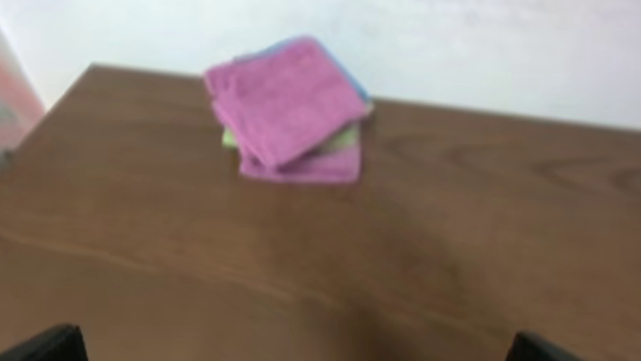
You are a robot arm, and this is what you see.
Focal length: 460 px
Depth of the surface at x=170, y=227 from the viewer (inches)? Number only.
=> 21.3
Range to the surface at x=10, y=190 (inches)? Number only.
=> 22.9
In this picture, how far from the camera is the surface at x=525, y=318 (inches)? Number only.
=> 18.3
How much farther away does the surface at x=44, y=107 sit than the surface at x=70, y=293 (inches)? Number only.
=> 19.0
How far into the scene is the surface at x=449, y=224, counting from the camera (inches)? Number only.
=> 21.4
